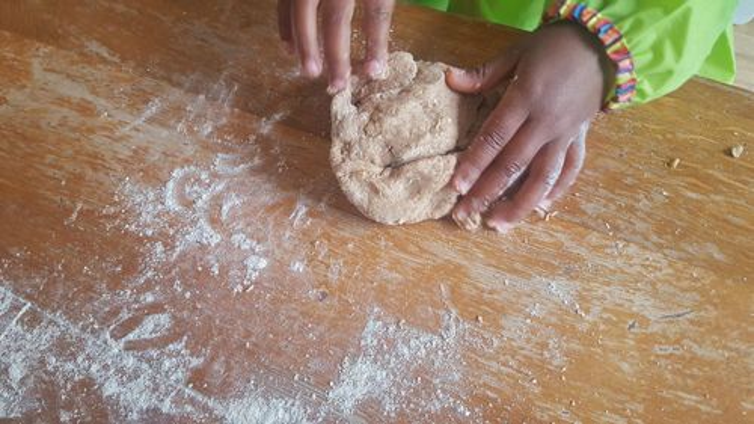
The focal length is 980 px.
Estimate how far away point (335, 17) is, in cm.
65.6
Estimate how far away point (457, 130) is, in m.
0.680
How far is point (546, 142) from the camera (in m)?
0.668
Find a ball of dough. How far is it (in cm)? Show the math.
Location: (401, 141)
Opposite edges: (382, 222), (419, 61)
Span in the image = √((419 - 382)² + (222 - 61)²) = 165 px
Physical span ≈ 11.5 cm
Distance from the camera = focal length · physical span / span in the image = 980 · 11.5 / 165 = 68.3 cm
